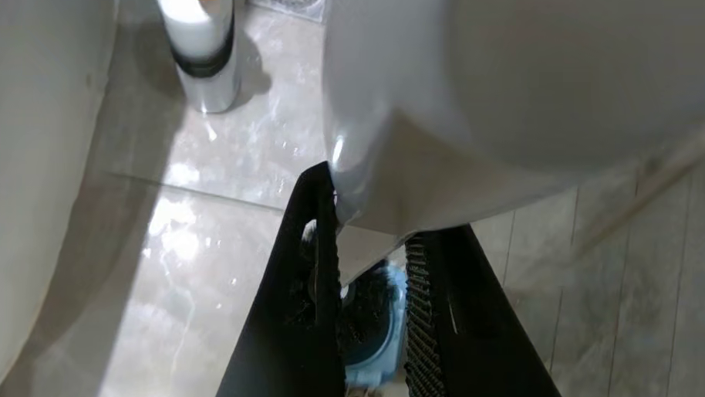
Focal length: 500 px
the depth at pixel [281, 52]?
Looks like 24.4 inches.
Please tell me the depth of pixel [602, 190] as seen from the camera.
Depth: 26.7 inches.
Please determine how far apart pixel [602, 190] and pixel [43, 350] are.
About 27.8 inches, straight-line.
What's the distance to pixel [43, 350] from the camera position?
It's 20.0 inches away.
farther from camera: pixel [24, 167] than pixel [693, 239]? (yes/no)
no
